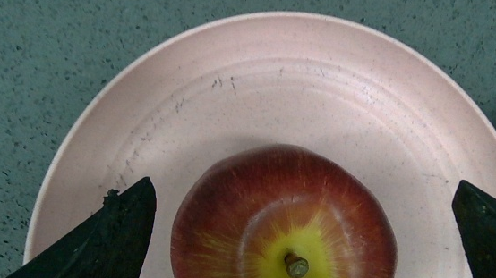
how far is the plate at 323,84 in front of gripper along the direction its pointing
Looks like 107 mm.

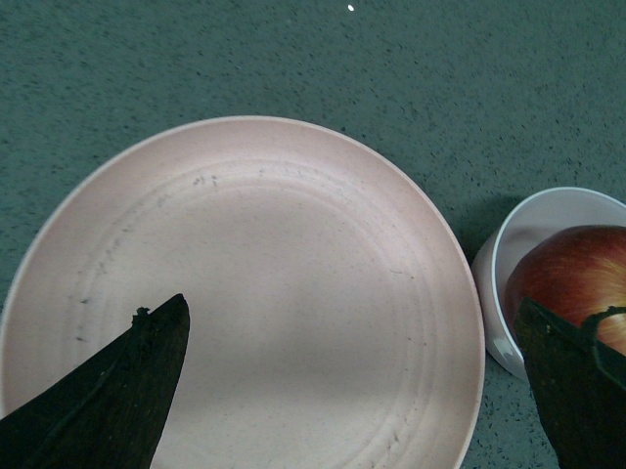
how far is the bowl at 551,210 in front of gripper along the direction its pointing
Looks like 130 mm.

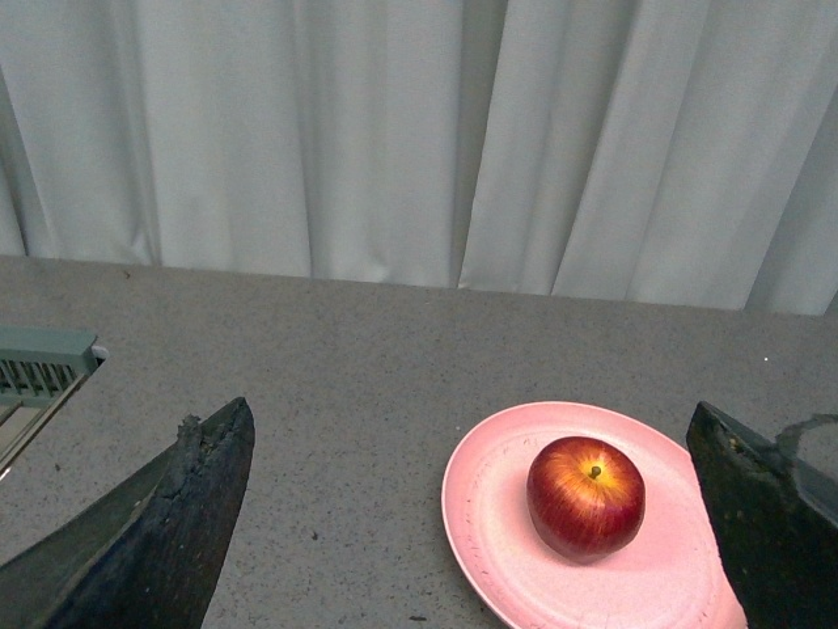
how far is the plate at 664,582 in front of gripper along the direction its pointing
Looks like 147 mm.

